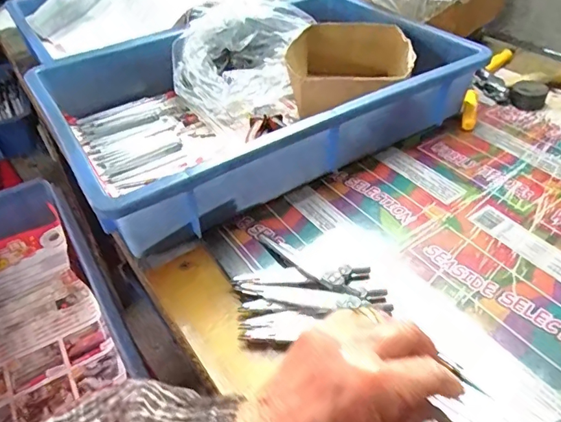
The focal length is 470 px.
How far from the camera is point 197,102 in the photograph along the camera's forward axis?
53.9 centimetres

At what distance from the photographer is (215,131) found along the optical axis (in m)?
0.55

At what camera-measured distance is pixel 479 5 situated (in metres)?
0.61

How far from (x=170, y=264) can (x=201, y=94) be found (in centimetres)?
22.3

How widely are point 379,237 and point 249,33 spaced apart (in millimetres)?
336

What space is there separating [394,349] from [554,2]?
0.61 m

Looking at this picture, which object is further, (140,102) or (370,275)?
(140,102)

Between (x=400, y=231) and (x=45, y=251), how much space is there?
19.22 inches

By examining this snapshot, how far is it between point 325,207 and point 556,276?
0.647 feet

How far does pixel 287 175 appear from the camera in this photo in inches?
17.37

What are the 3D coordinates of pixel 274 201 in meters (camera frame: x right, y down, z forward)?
(-0.005, -0.010, 0.456)

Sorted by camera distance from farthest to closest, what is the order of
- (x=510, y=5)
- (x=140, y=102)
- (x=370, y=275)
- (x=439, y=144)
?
(x=510, y=5) > (x=140, y=102) > (x=439, y=144) > (x=370, y=275)

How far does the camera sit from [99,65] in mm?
543

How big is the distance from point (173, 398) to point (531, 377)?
229 millimetres

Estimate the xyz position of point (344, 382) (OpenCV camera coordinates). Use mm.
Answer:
(30, 79, 223)

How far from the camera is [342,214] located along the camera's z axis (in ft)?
1.45

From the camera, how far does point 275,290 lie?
36.8 centimetres

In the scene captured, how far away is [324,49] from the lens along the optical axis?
584mm

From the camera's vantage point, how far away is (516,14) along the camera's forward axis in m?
0.68

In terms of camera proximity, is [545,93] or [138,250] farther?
[545,93]

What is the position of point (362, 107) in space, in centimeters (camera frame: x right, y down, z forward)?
(7.5, -9.4, 42.9)

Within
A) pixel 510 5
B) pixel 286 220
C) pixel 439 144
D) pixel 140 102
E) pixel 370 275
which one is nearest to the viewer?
pixel 370 275

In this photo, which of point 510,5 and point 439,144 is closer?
point 439,144
